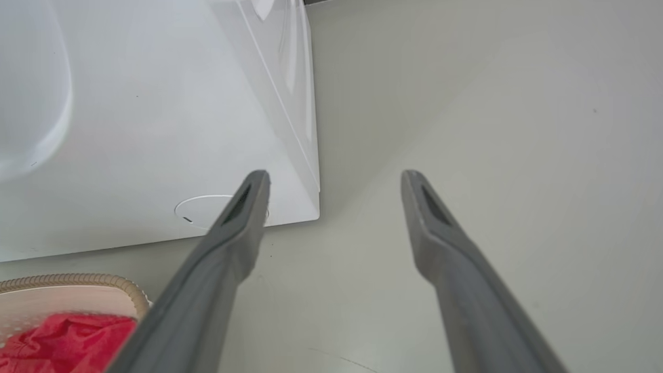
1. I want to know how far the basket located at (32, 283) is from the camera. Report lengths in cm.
35.5 cm, roughly.
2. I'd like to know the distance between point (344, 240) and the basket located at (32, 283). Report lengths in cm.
Around 36.4 cm.
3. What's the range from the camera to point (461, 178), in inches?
I'd estimate 19.5 in.
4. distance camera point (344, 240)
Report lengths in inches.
Looks like 19.0 in.
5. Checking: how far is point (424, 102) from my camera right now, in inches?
It's 22.7 in away.
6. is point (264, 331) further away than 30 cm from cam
Yes
